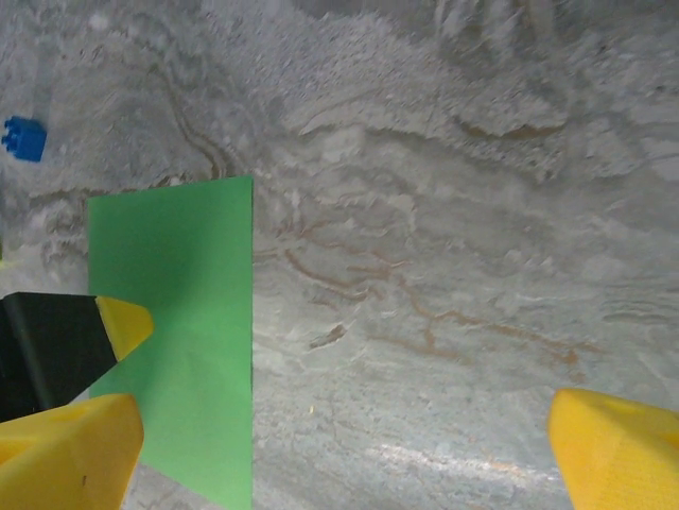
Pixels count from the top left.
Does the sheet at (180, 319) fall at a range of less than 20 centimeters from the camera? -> No
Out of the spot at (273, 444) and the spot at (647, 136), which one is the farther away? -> The spot at (273, 444)
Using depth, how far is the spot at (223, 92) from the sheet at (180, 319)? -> Approx. 14.4 centimeters
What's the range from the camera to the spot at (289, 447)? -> Approx. 21.7 centimeters
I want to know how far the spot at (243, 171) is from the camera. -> Approx. 23.5 centimeters
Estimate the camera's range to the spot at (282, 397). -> Approx. 21.9 centimeters
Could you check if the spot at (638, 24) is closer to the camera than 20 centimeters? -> Yes
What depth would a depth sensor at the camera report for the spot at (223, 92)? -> Approx. 24.5 centimeters
